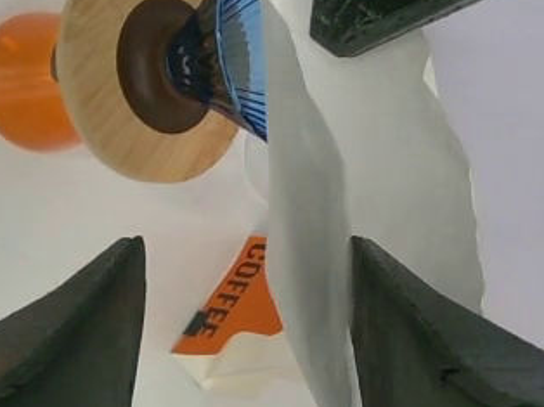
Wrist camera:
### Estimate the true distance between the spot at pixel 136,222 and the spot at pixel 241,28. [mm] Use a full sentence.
The 3D distance between the spot at pixel 136,222 and the spot at pixel 241,28 comes to 281 millimetres.

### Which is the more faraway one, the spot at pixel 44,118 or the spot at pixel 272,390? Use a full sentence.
Looking at the spot at pixel 44,118 and the spot at pixel 272,390, the one further back is the spot at pixel 272,390.

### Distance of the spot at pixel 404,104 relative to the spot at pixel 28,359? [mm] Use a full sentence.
The real-world distance between the spot at pixel 28,359 and the spot at pixel 404,104 is approximately 109 millimetres.

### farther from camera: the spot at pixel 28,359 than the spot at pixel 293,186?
No

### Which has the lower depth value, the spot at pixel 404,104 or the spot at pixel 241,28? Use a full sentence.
In the depth comparison of the spot at pixel 404,104 and the spot at pixel 241,28, the closer one is the spot at pixel 404,104.

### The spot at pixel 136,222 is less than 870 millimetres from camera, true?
Yes

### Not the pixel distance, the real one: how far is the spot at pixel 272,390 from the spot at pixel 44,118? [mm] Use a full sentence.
The spot at pixel 272,390 and the spot at pixel 44,118 are 362 millimetres apart.

